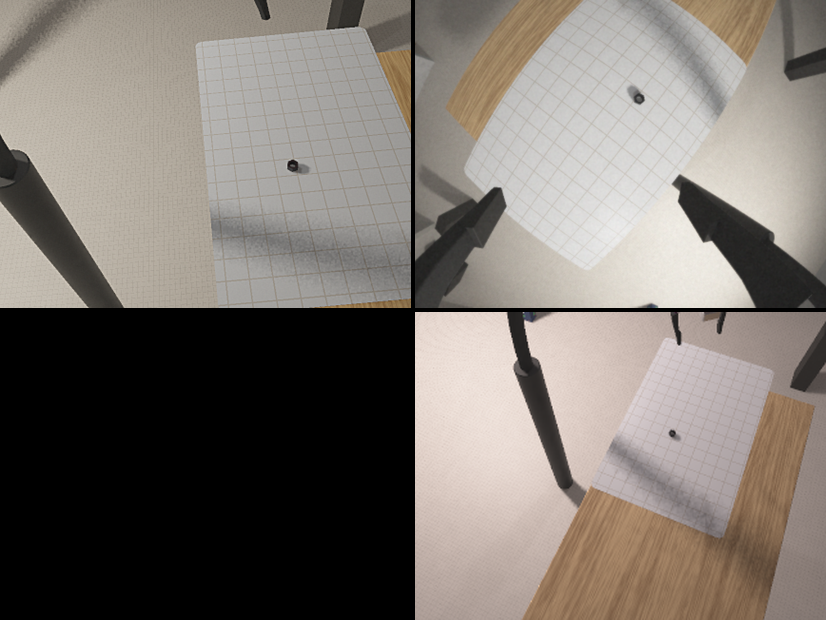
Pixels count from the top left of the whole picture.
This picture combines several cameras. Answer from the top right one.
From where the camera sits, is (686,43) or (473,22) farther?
(473,22)

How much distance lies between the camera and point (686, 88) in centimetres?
36.9

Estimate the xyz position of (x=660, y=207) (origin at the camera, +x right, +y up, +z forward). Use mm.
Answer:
(298, -389, 1368)

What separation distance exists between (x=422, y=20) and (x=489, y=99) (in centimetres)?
260.1

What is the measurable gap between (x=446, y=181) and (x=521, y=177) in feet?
5.340

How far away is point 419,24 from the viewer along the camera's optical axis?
988mm

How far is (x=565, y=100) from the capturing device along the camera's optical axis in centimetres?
35.7

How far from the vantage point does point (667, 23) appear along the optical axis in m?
0.351

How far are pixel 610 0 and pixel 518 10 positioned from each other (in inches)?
8.68

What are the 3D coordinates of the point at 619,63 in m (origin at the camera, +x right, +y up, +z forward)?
(0.003, 0.179, 0.356)

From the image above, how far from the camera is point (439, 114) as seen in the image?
3.825 ft

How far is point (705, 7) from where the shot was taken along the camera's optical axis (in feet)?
1.153

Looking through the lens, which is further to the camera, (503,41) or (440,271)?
(503,41)

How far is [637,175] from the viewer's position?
1.250 feet

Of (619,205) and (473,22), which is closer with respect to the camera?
(619,205)

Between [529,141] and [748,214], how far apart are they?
1.822 m

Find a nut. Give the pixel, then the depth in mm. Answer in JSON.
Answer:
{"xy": [641, 96], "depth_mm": 355}

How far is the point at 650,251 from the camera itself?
1.406 meters
